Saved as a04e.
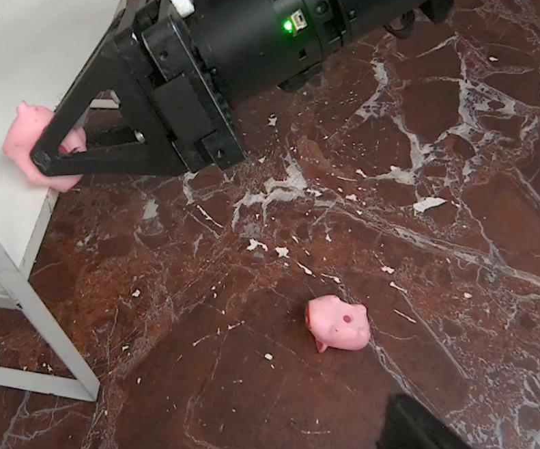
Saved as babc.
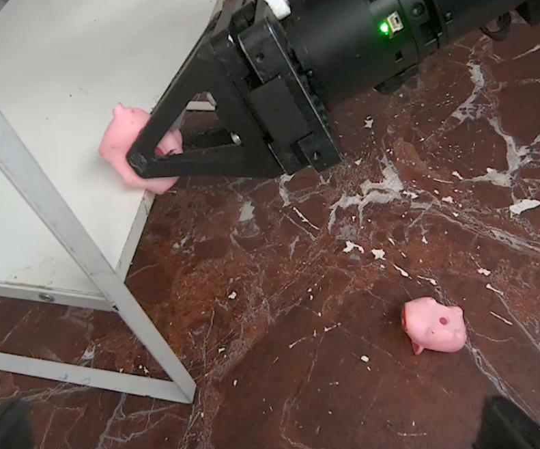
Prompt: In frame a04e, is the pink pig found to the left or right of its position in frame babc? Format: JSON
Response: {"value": "left"}

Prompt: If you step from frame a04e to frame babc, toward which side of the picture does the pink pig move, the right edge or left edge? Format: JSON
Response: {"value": "right edge"}

